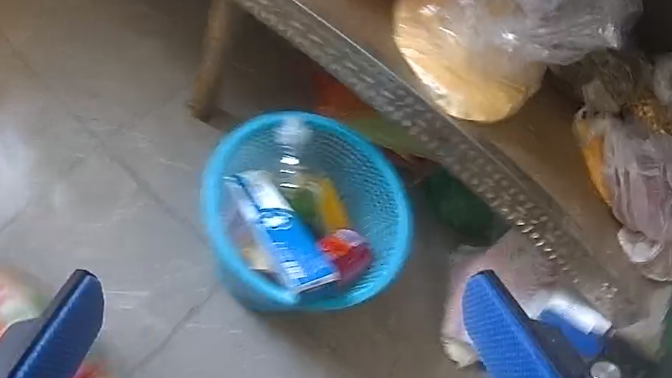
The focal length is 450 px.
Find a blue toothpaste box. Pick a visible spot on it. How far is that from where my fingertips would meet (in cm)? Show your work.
Where the fingertips would meet: at (276, 272), depth ≈ 13.1 cm
Blue toothpaste box: at (263, 211), depth ≈ 51.3 cm
Forward = object depth − fingertip depth = 51.3 − 13.1 = 38.2 cm
Right of the fingertips ≈ -1.6 cm
Down from the fingertips ≈ 3.1 cm
Total distance = √(forward² + right² + down²) = √(38.2² + (-1.6)² + 3.1²) = 38.4 cm
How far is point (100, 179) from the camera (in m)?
0.685
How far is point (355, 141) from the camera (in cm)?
57.8
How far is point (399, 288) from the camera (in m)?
0.722
